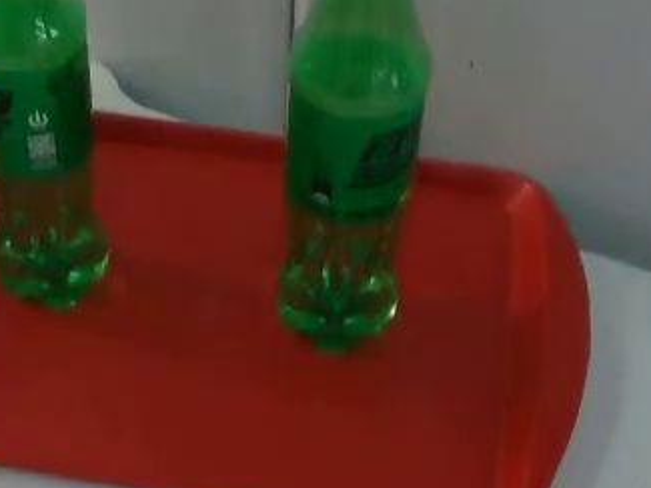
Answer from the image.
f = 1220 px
Operator: How much distance separates the camera from point [391, 419]? Round it. Tell me briefly.
Robot: 0.60 m or so.
Operator: How much distance separates the camera from the tray at [125, 395]? Round it. Tell me briefly.
Robot: 0.60 m or so.
Operator: How much distance separates the camera from point [293, 91]? Round it. Tell me briefly.
Robot: 0.54 m or so.
